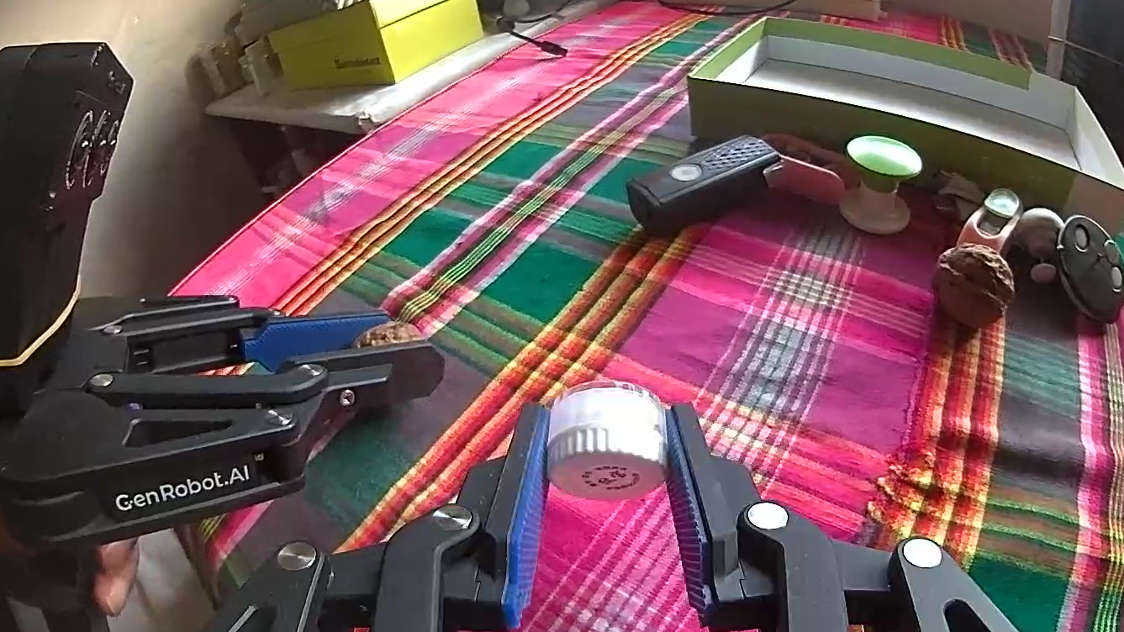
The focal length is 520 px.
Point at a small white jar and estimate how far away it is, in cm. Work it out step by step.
Position in the image: (604, 438)
Endpoints: (546, 441), (667, 441)
Span in pixels = 667 - 546 = 121 px
True span: about 2.5 cm
Distance = focal length * true span / span in pixels = 520 * 2.5 / 121 = 10.7 cm
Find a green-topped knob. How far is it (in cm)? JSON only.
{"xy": [881, 171], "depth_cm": 17.9}
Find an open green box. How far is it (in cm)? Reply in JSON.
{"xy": [900, 96], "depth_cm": 28.7}
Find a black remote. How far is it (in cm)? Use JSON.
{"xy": [703, 180], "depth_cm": 20.4}
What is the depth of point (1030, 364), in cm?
13.6
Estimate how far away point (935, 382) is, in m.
0.14
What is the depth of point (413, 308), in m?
0.21
